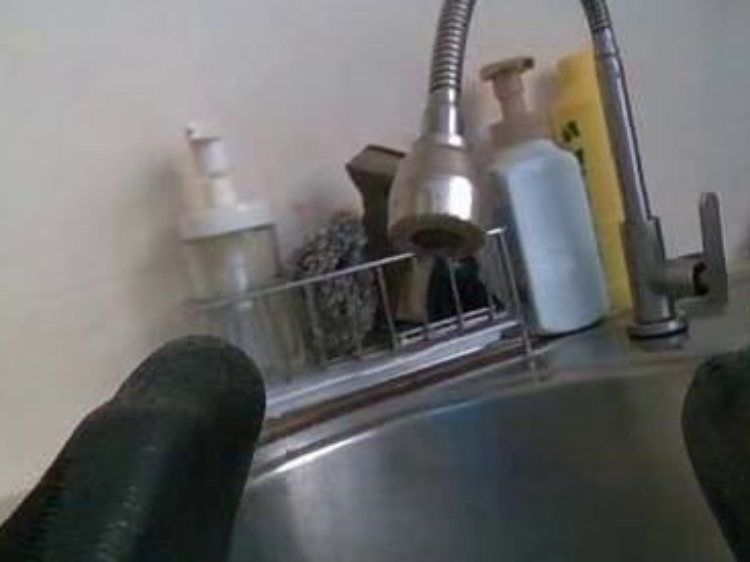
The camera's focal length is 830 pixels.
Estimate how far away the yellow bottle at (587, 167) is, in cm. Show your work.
Real size ~ 18.8 cm
Edge pixels: (565, 58), (617, 310)
Size in the image = sqrt((617 - 565)**2 + (310 - 58)**2) = 257 px
Depth = focal length * real size / size in the image = 830 * 18.8 / 257 = 60.7 cm
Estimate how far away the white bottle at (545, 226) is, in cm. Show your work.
Real size ~ 19.1 cm
Edge pixels: (507, 60), (570, 330)
Size in the image = sqrt((570 - 507)**2 + (330 - 60)**2) = 277 px
Depth = focal length * real size / size in the image = 830 * 19.1 / 277 = 57.2 cm
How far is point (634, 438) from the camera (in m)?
0.487
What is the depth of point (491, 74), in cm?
57.0
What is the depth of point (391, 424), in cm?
48.8
